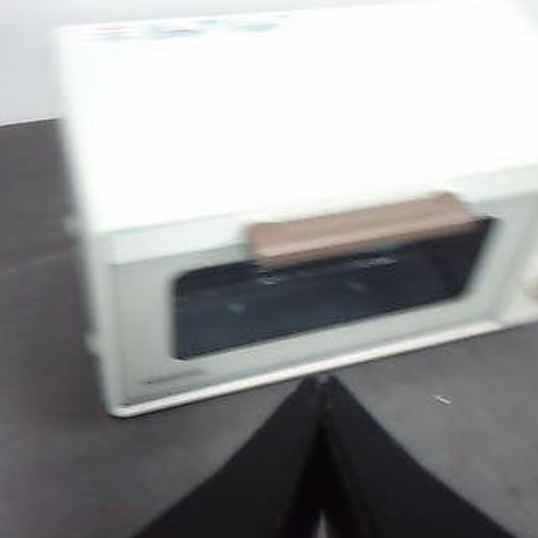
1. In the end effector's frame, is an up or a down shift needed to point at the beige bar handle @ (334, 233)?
down
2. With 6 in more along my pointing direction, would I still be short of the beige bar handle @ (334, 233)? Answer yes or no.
yes
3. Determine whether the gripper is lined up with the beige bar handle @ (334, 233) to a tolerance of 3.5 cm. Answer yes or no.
no
